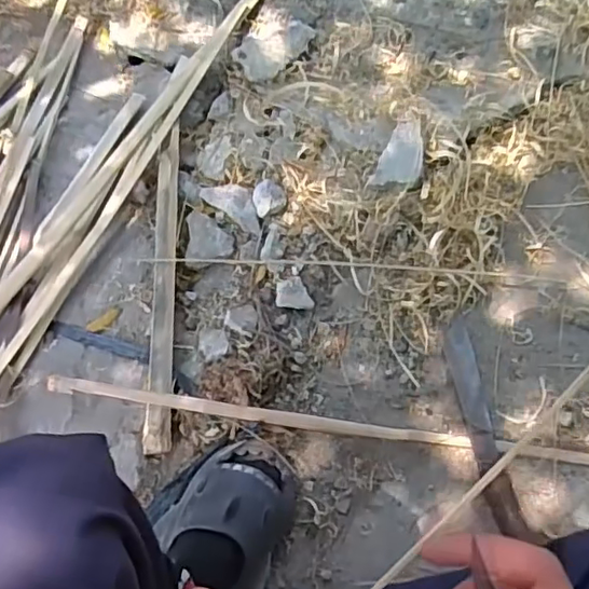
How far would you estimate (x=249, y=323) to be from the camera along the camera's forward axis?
93.6cm

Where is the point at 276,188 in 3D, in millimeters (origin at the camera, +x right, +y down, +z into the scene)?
(-29, -175, 1022)

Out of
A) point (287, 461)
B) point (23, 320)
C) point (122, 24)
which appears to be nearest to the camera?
point (287, 461)

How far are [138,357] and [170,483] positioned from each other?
19.9 centimetres

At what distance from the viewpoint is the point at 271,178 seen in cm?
104.4

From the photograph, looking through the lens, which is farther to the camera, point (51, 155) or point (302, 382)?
point (51, 155)

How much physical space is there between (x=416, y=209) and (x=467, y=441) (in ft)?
1.22

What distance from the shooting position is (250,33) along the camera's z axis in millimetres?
1157

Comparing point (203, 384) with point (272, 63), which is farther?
point (272, 63)

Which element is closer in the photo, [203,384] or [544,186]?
[203,384]

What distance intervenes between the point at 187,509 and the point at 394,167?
1.964 feet

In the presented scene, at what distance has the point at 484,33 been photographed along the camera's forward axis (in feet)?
3.62

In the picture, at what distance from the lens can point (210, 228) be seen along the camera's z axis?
3.300ft

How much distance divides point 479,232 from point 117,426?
2.064 feet

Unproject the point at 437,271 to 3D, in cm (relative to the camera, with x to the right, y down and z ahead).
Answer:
(22.3, -3.6, 96.5)

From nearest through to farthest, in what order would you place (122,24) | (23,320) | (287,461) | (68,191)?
(287,461) < (23,320) < (68,191) < (122,24)

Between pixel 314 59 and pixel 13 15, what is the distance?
70.6 cm

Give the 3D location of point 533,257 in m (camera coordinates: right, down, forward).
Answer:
(0.389, -0.061, 1.009)

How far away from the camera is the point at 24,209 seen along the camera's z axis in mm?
1070

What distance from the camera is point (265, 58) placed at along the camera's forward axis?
1.10 meters

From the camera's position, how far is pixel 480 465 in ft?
2.81

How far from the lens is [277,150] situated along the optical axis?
106.7cm

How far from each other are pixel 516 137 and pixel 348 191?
0.32 metres
